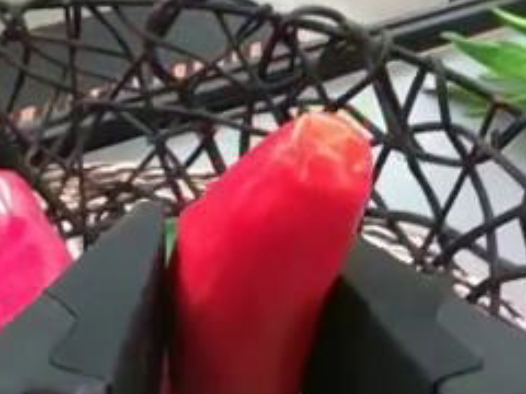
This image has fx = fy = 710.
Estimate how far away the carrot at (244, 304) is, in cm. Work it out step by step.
Physical size ~ 1.8 cm
Edge pixels: (169, 277), (315, 330)
Apparent size = sqrt((315 - 169)**2 + (330 - 277)**2) = 155 px
Distance = focal length * physical size / apparent size = 710 * 1.8 / 155 = 8.2 cm
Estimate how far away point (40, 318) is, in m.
0.07
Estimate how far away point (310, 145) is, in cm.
7.6
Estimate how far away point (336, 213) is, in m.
0.08
